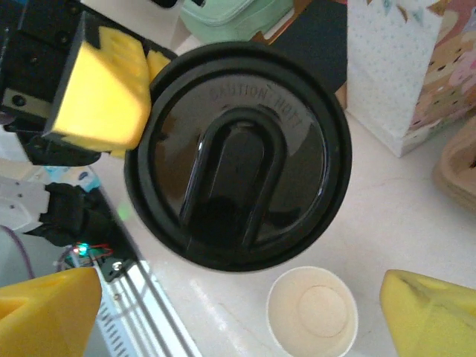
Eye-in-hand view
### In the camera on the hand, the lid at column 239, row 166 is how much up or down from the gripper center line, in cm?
up 3.2

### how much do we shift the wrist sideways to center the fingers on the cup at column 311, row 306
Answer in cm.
right 9.4

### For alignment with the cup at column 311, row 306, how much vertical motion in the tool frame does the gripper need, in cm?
down 24.8

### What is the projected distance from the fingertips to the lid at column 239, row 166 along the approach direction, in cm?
1.9

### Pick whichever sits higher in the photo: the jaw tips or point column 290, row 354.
the jaw tips

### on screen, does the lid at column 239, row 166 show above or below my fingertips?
above

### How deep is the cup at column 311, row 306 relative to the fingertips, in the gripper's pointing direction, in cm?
19.6

